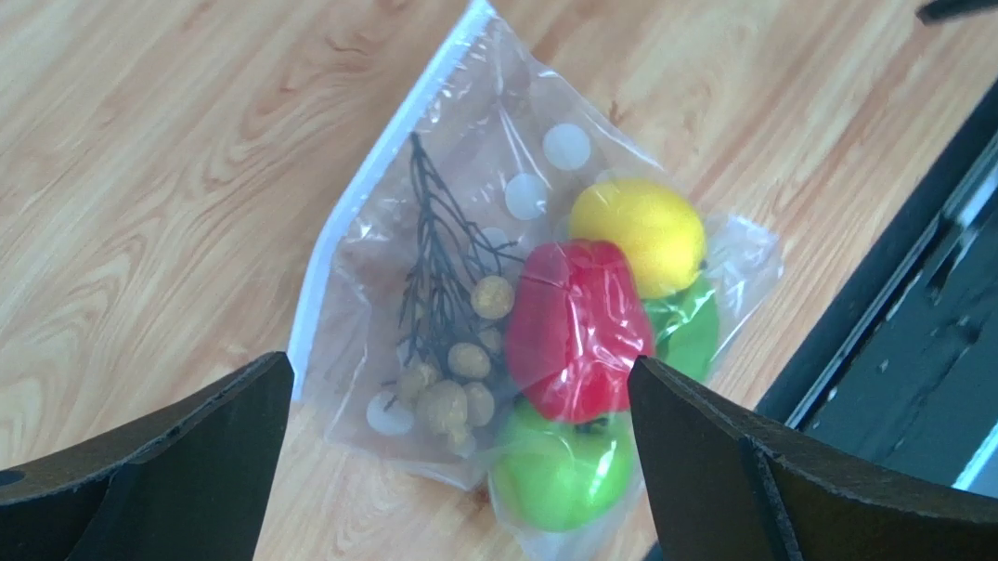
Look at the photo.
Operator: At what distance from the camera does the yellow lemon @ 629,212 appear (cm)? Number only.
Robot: 33.2
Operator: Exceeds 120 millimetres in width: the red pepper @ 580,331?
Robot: No.
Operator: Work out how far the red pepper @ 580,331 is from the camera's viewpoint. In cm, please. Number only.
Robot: 30.0
